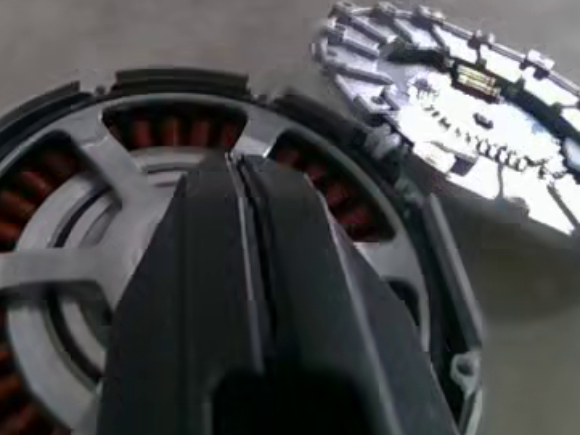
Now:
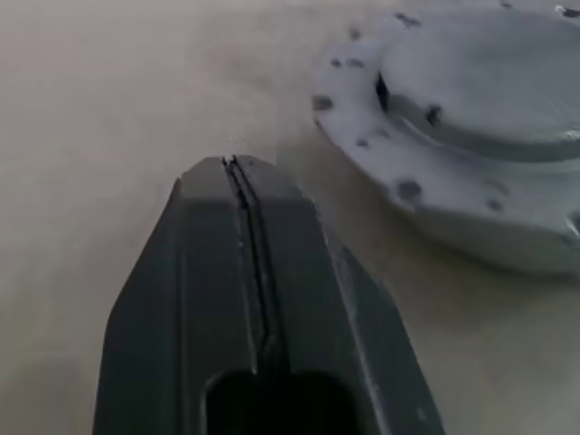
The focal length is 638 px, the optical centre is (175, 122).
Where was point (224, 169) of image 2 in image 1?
on the gripper
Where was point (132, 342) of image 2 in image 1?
on the gripper
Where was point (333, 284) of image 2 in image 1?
on the gripper
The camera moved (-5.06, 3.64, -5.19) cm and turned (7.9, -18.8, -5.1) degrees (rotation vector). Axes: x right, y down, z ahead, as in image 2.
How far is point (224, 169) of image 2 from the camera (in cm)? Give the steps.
Match in image 1: it moves with the camera, so can't triangulate
Depth ≈ 8.8 cm
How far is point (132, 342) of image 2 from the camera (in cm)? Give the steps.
Match in image 1: it moves with the camera, so can't triangulate
Depth ≈ 6.2 cm
